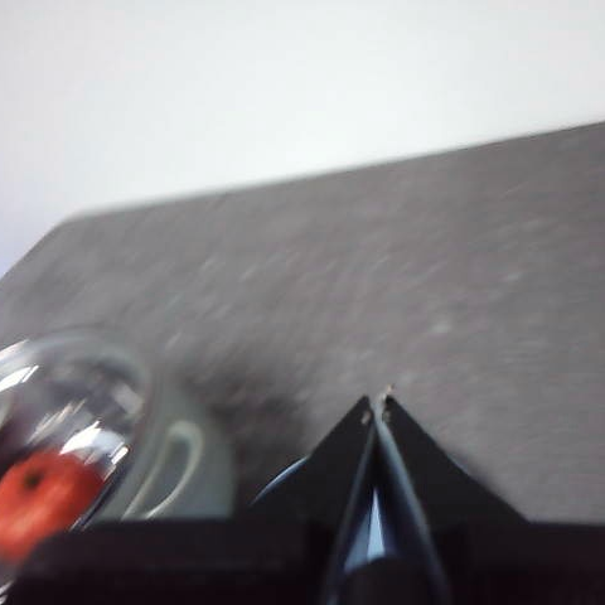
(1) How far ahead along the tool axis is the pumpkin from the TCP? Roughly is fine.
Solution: 8 inches
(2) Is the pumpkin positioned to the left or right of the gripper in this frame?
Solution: left
